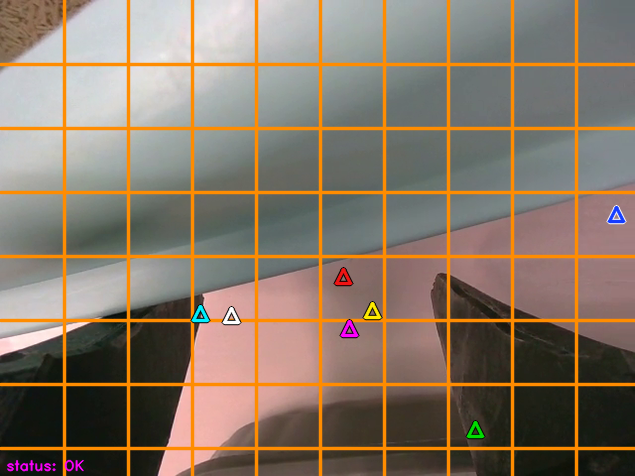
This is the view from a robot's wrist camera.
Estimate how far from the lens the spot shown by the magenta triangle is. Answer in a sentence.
It's roughly 18.8 centimetres from the lens.
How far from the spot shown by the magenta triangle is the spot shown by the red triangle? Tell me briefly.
Around 2.6 centimetres, point to point.
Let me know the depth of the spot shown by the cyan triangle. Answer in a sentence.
Its depth is about 14.7 centimetres.
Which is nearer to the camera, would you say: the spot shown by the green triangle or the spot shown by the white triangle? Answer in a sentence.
The spot shown by the green triangle is the nearer one.
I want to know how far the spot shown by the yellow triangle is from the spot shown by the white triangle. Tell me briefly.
Around 7.0 centimetres, point to point.
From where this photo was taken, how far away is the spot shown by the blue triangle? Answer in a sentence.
I'd say 16.6 centimetres.
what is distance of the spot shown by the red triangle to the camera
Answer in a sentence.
Its depth is about 18.4 centimetres.
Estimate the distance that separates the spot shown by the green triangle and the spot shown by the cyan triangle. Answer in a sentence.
It comes to 10.1 centimetres.
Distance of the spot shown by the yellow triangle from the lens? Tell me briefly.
Somewhere near 18.5 centimetres.
